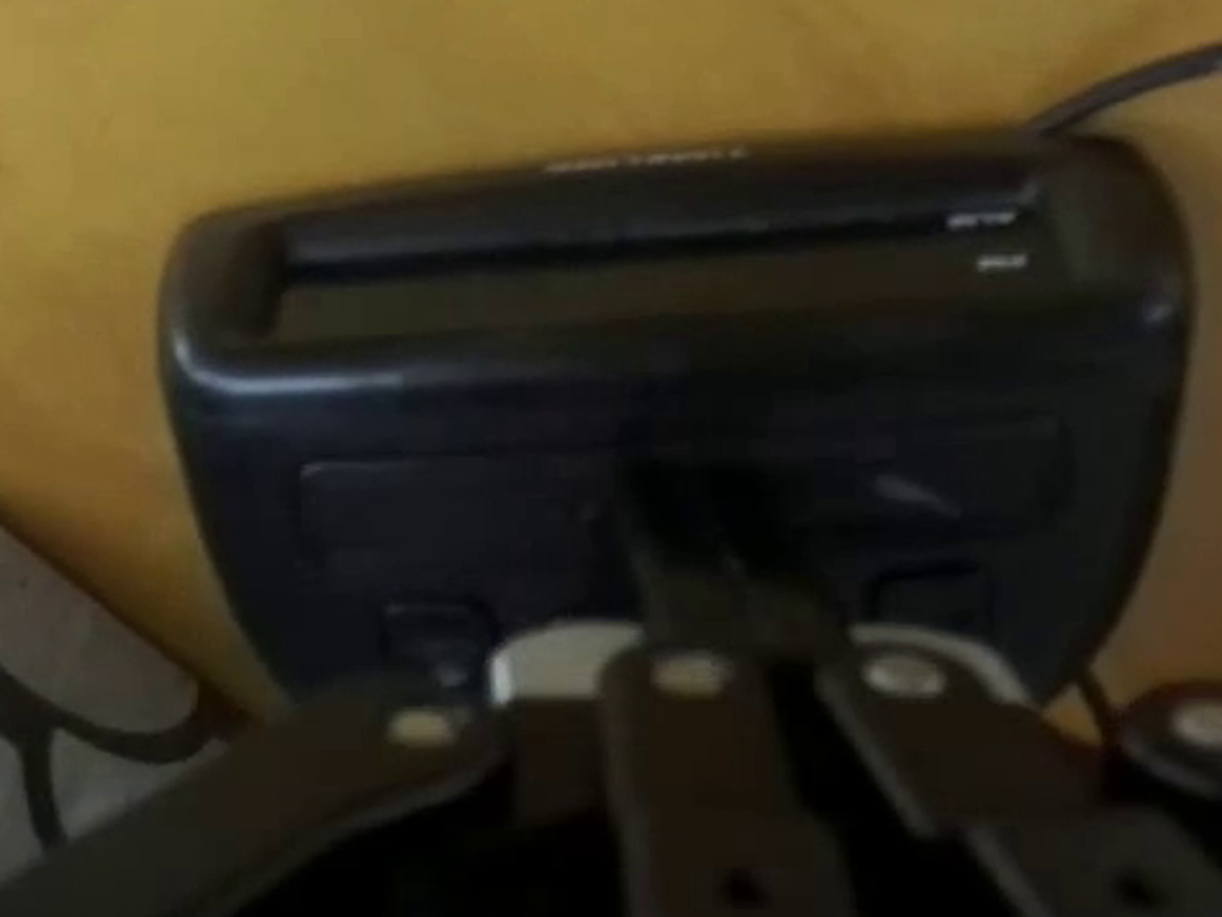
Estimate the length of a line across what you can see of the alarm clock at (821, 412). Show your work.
Physical span ≈ 9.3 cm
Edge pixels: (170, 415), (1179, 411)
Span in the image = √((1179 - 170)² + (415 - 411)²) = 1009 px
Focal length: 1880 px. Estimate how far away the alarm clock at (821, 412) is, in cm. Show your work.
Depth = focal length · physical span / span in the image = 1880 · 9.3 / 1009 = 17.3 cm
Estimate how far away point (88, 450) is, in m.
0.219
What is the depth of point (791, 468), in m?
0.173
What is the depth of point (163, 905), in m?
0.102
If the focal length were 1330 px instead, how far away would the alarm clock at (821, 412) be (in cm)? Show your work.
Depth = focal length · physical span / span in the image = 1330 · 9.3 / 1009 = 12.3 cm
